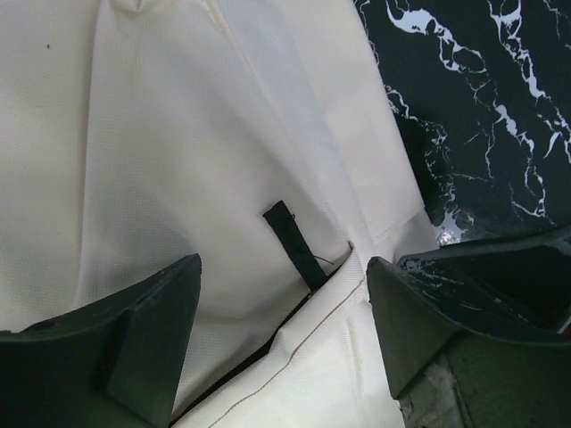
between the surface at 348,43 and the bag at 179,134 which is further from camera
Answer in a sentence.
That's the surface at 348,43.
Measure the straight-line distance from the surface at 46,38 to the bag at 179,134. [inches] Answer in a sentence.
That's roughly 2.0 inches.
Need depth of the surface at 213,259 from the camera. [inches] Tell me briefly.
Maybe 5.9 inches.
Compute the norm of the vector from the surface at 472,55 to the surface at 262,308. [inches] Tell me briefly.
Straight line: 9.0 inches.
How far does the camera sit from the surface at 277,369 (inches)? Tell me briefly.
Maybe 6.7 inches.
